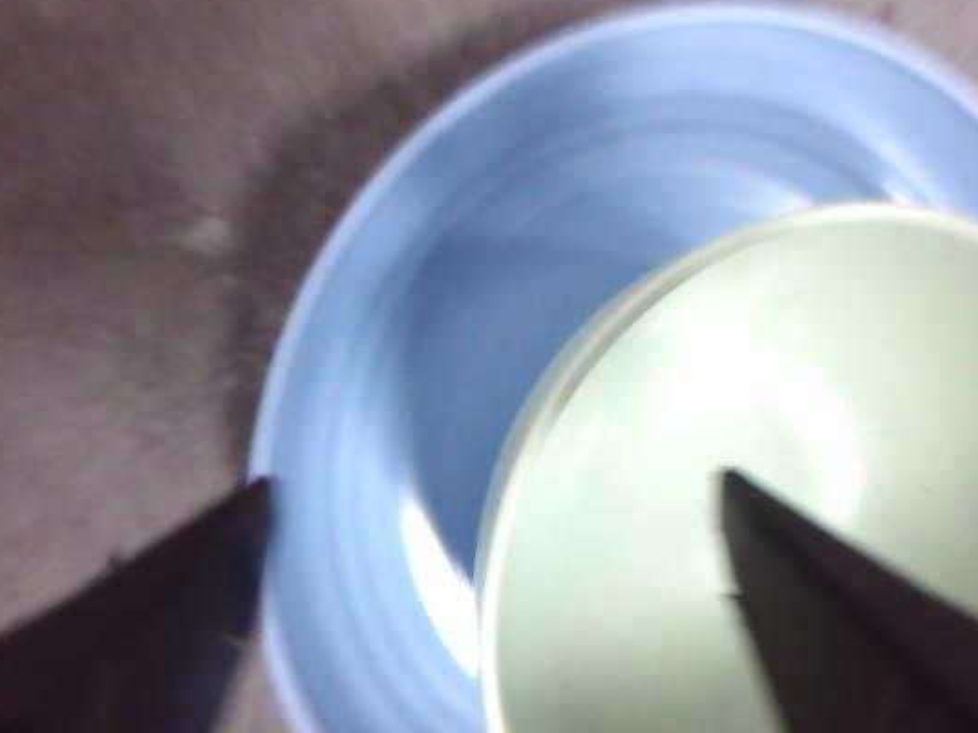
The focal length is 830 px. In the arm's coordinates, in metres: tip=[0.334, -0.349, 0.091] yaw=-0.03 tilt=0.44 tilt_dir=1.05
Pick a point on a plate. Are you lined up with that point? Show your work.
Plate: pixel (434, 276)
Going straight down, the gripper lands at: (494, 482)
Gap right in the picture ≈ -0.003 m
Gap up in the picture ≈ 0.034 m
Picture right, in the arm's axes = (cos(yaw), sin(yaw)) = (cos(-0.03), sin(-0.03)) = (1.000, -0.030)
Picture up, in the arm's axes = (-sin(yaw), cos(yaw)) = (0.030, 1.000)
Move = gap right × picture right + gap up × picture up = -0.003 × (1.000, -0.030) + 0.034 × (0.030, 1.000) = (-0.002, 0.034) m
Target = tip + move = (0.334, -0.349) + (-0.002, 0.034) = (0.332, -0.315) m
Distance to move = √((-0.002)² + 0.034²) = 0.034 m
Lined up (within 0.02 m)? 0.034 ≥ 0.02, so no
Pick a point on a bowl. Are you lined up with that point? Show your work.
Bowl: pixel (852, 406)
Going straight down, the gripper lands at: (494, 482)
Gap right in the picture ≈ 0.095 m
Gap up in the picture ≈ 0.005 m
Picture right, in the arm's axes = (cos(yaw), sin(yaw)) = (cos(-0.03), sin(-0.03)) = (1.000, -0.030)
Picture up, in the arm's axes = (-sin(yaw), cos(yaw)) = (0.030, 1.000)
Move = gap right × picture right + gap up × picture up = 0.095 × (1.000, -0.030) + 0.005 × (0.030, 1.000) = (0.095, 0.002) m
Target = tip + move = (0.334, -0.349) + (0.095, 0.002) = (0.429, -0.347) m
Distance to move = √(0.095² + 0.002²) = 0.095 m
Lined up (within 0.02 m)? 0.095 ≥ 0.02, so no
